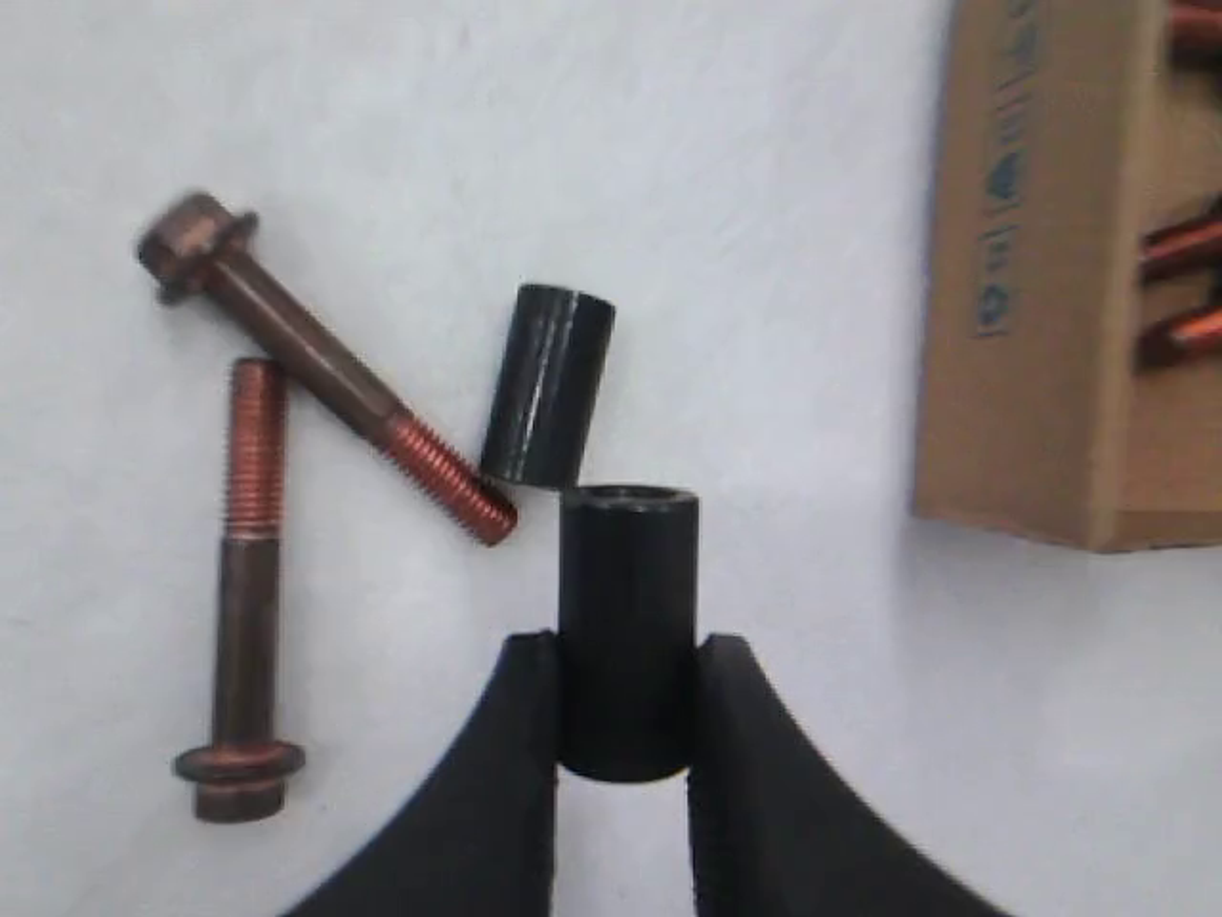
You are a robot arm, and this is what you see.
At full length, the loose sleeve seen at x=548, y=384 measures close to 0.03 m.
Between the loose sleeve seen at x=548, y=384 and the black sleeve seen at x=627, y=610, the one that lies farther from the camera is the loose sleeve.
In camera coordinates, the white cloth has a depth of 0.18 m.
